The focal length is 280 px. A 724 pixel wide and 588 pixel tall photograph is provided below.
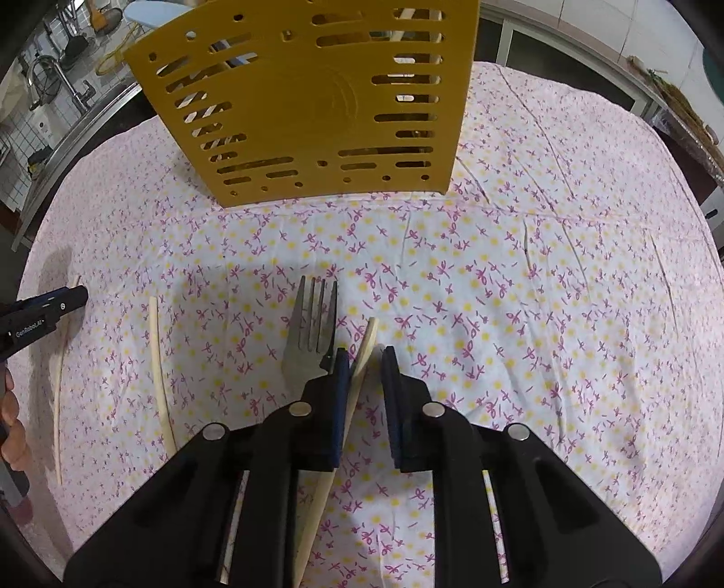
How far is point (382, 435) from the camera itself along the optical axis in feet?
0.369

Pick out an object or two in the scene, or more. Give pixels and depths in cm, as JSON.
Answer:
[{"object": "chopstick", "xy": [357, 376], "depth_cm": 12.3}]

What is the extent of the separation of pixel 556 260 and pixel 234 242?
0.192m

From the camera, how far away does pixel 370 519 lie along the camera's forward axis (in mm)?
96

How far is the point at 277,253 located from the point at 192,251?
64 millimetres

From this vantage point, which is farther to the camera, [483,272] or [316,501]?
[483,272]

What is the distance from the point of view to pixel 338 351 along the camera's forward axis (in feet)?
0.393

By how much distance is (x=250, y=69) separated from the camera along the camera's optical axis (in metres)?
0.083

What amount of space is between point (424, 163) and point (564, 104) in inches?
9.31

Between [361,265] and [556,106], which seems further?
[556,106]

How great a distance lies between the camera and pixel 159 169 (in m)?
0.196

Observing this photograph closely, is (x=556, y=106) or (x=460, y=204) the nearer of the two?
(x=460, y=204)

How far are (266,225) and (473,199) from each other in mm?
125

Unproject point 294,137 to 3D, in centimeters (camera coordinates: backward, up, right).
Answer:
(-12.2, 7.5, -3.3)

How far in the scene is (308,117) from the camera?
0.111 m

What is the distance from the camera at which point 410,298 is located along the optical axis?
0.134 m

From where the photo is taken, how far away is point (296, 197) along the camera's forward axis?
0.538 feet

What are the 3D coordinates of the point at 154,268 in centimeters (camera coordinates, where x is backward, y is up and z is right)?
(-15.5, 1.4, -14.3)
